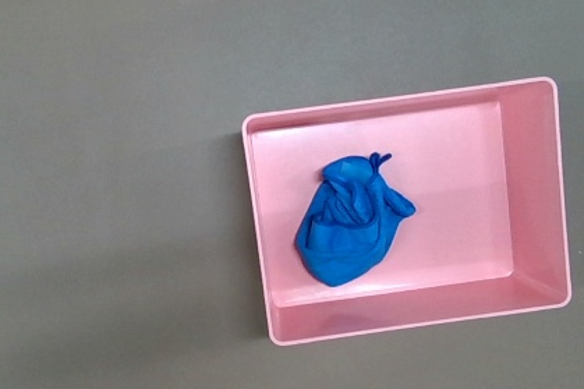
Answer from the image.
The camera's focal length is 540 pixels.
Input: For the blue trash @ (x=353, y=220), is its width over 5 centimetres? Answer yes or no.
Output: Yes.
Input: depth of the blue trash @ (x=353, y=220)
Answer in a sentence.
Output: Judging by eye, the blue trash @ (x=353, y=220) is 61.1 centimetres from the camera.
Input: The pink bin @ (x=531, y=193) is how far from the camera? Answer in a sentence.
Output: The z-distance from the camera to the pink bin @ (x=531, y=193) is 59.6 centimetres.
